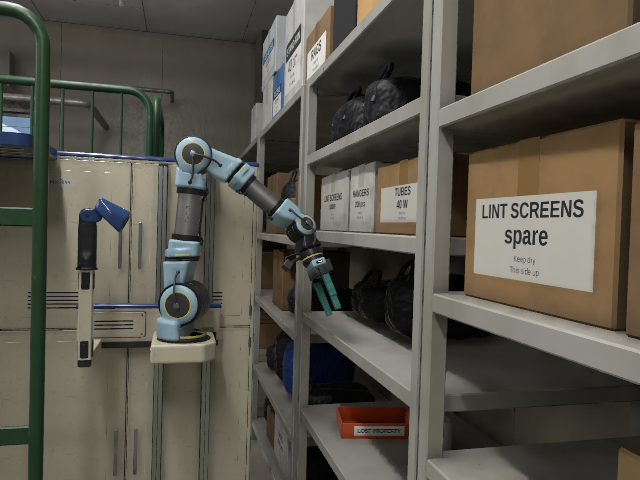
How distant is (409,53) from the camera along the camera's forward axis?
158.0 centimetres

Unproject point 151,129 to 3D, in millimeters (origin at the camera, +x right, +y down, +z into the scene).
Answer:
(-592, -388, 1945)

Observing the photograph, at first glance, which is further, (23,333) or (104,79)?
(104,79)

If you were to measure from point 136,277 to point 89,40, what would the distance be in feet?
14.425

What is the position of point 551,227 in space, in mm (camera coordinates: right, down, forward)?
(315, -17, 754)

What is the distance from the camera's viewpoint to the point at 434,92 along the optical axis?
999 millimetres

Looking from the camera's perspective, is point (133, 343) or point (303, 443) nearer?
point (133, 343)

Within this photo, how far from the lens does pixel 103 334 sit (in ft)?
5.214

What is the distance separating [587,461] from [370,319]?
84.8 centimetres

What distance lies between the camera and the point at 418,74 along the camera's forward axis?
1.790 m

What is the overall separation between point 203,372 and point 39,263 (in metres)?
0.664

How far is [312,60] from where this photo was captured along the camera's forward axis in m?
2.116

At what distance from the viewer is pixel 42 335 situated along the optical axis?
3.905ft

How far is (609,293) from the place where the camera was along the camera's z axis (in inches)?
25.78

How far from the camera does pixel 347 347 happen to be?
4.855 ft

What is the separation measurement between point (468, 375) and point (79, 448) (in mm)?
1161

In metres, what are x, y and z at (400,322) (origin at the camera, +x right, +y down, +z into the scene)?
(0.222, 0.228, 1.530)

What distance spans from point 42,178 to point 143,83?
4539 mm

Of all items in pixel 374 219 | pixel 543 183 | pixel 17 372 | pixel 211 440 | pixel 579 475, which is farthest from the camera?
pixel 211 440

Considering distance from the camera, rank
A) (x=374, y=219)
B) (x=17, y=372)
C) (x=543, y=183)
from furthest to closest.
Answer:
(x=17, y=372) > (x=374, y=219) > (x=543, y=183)

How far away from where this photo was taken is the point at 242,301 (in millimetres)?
1739

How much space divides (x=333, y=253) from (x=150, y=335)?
126.8cm

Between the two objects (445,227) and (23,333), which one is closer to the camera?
(445,227)
